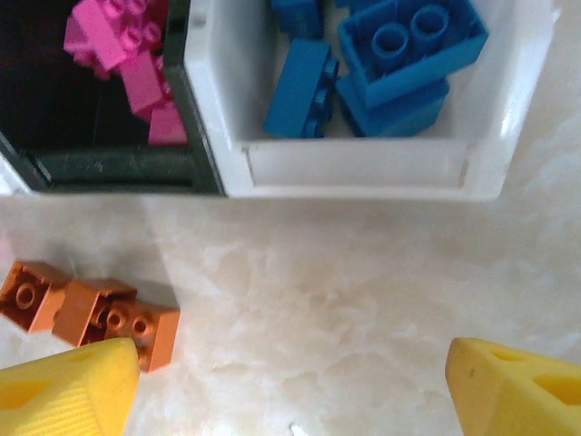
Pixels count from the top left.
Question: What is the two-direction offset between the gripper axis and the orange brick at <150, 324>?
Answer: Left: 7.3 cm and down: 5.6 cm

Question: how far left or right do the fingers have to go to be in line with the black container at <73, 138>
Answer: Left: 13.3 cm

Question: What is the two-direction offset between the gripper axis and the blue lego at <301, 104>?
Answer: Right: 0.5 cm and up: 4.9 cm

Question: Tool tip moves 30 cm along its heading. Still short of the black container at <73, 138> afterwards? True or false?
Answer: False

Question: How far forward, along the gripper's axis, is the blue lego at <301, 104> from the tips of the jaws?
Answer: Approx. 10.5 cm

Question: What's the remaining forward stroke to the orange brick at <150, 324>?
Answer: Approx. 7.4 cm

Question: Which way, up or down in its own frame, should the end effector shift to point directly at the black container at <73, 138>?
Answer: Up

